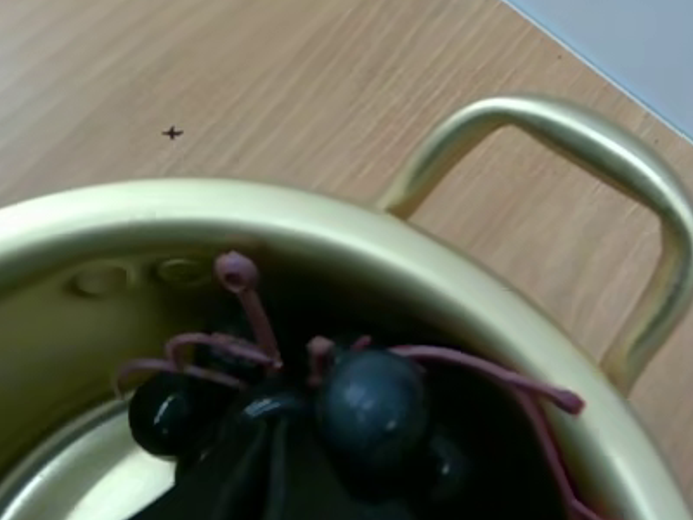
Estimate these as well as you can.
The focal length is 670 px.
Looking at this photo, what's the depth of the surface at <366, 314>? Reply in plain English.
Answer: The camera is separated from the surface at <366, 314> by 4.7 inches.
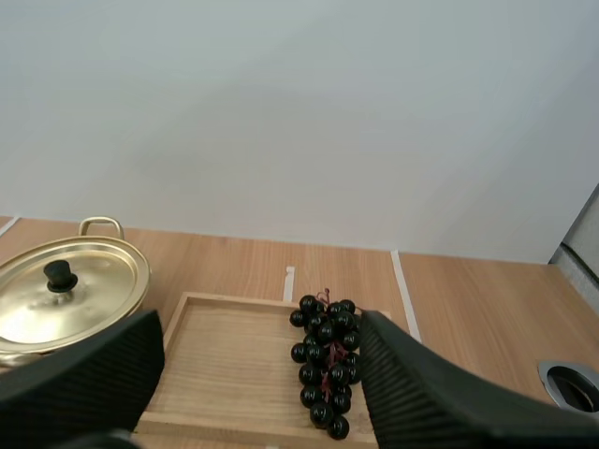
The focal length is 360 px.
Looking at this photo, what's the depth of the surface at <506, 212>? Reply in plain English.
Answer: The camera is separated from the surface at <506, 212> by 21.1 inches.
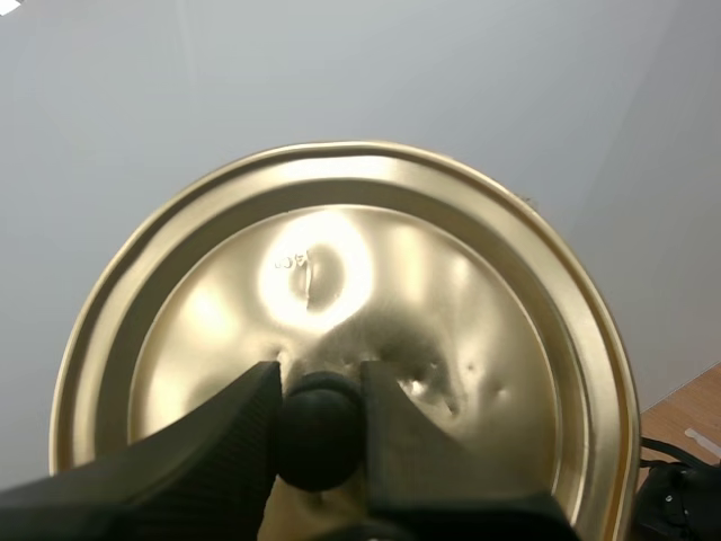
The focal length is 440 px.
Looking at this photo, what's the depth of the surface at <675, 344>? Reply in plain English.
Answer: The camera is separated from the surface at <675, 344> by 24.0 inches.
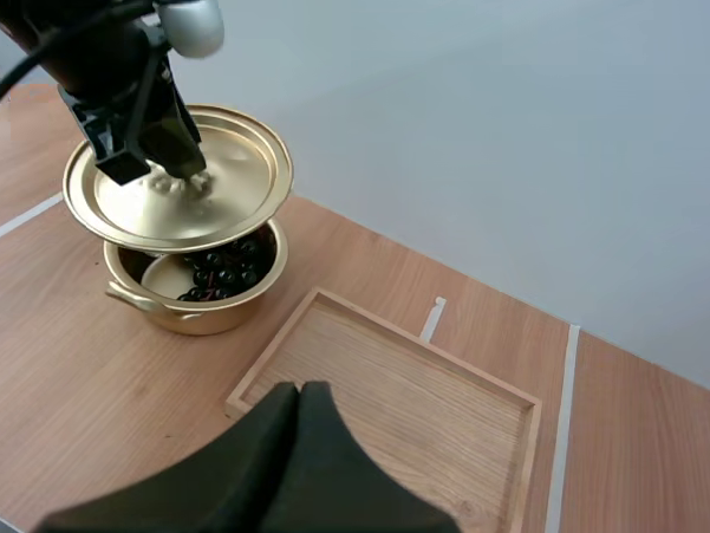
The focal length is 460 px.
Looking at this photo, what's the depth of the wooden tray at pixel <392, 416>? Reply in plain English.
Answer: The camera is separated from the wooden tray at pixel <392, 416> by 16.6 inches.
